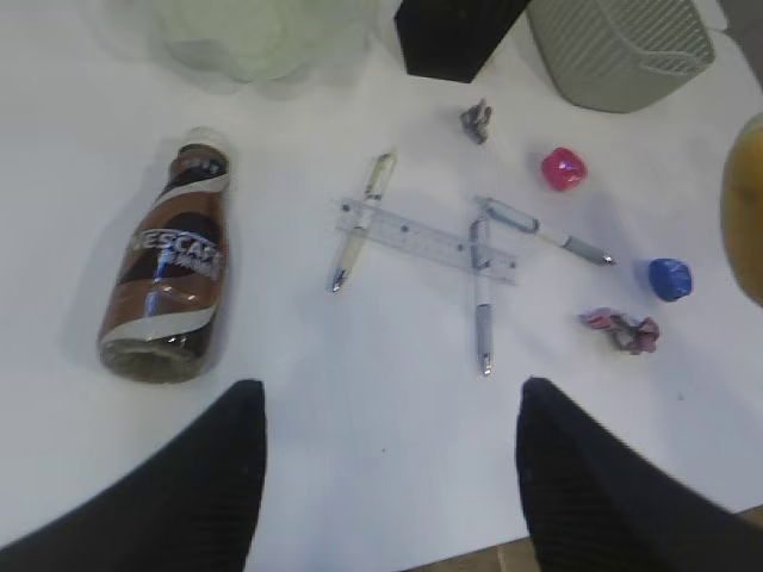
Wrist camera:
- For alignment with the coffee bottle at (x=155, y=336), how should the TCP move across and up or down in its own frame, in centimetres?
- Left by 11.9cm, then down by 6.8cm
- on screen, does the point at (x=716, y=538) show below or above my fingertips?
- Below
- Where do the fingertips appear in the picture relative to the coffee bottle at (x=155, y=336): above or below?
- Below
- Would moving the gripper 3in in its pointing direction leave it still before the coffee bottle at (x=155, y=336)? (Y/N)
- Y
